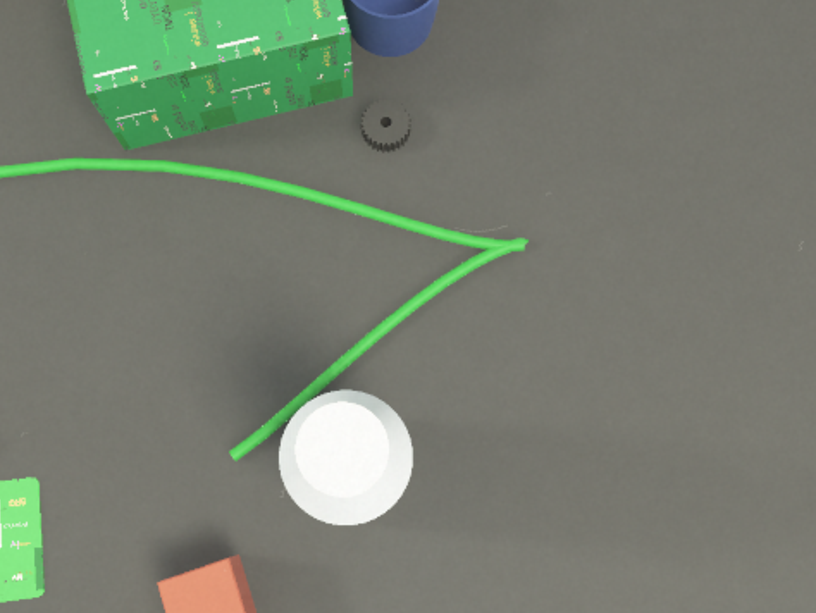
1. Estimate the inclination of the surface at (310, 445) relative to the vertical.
90°.
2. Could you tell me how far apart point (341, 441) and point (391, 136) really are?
0.205 metres.
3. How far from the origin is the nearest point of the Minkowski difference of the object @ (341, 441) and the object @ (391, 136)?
0.133 metres.
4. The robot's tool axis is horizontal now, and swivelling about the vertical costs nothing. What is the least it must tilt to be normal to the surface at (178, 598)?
90°.
